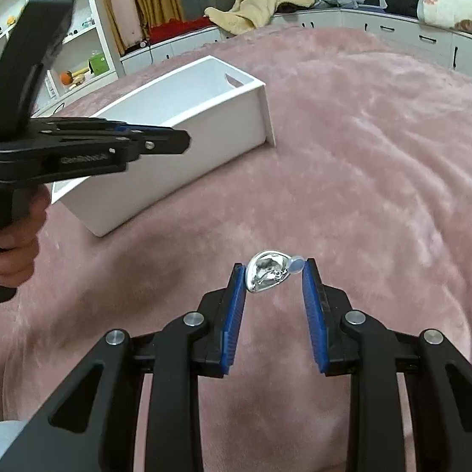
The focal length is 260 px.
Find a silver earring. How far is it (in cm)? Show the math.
Position in the image: (267, 271)
Endpoints: (264, 251), (280, 283)
Size in the image = √((280 - 264)² + (283 - 251)²) = 36 px
Real size ≈ 1.7 cm
Distance from the camera = focal length · real size / size in the image = 260 · 1.7 / 36 = 12.3 cm
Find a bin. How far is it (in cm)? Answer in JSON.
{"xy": [219, 134], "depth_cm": 31.2}
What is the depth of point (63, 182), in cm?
25.5
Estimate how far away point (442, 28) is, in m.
1.038
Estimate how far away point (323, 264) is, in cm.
21.5
